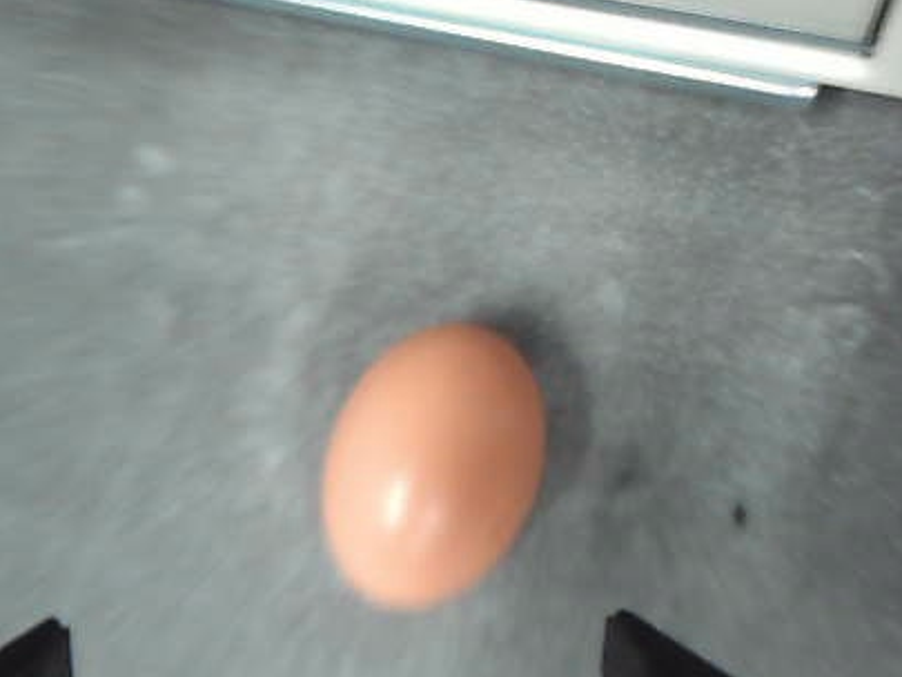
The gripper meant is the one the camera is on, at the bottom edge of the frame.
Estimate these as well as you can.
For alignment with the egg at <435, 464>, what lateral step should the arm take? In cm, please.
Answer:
1.8 cm to the right.
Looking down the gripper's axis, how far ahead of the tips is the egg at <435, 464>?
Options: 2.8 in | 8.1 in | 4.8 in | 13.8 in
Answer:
2.8 in
